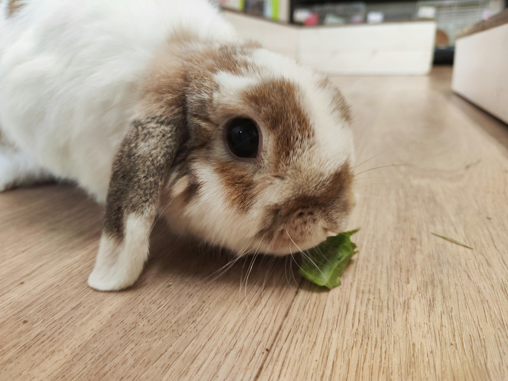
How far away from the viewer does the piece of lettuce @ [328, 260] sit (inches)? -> 7.4
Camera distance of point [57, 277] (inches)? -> 7.4
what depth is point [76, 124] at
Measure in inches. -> 7.9
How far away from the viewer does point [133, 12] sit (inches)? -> 8.1
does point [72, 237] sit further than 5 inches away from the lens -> yes
